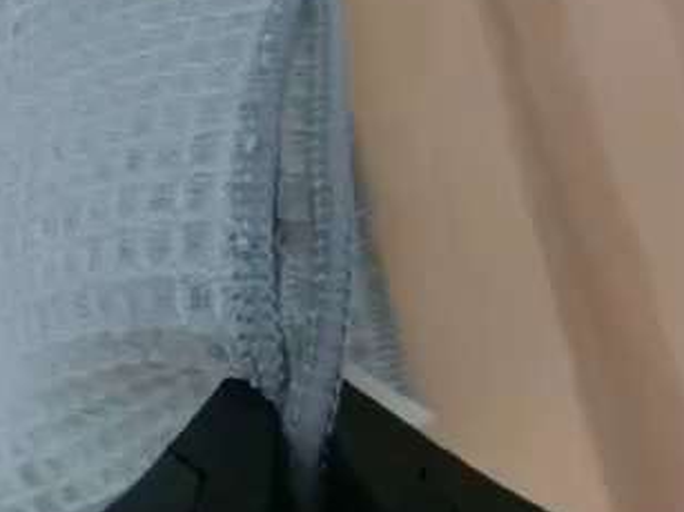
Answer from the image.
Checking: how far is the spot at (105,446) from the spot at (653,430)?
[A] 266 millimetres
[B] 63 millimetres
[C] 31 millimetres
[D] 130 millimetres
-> D
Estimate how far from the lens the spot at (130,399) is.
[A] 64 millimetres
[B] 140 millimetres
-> B
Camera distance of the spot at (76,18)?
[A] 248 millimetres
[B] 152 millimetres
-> B
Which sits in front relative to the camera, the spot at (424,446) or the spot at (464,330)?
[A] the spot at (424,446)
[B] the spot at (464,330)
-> A
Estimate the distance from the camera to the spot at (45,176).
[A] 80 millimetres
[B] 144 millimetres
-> B
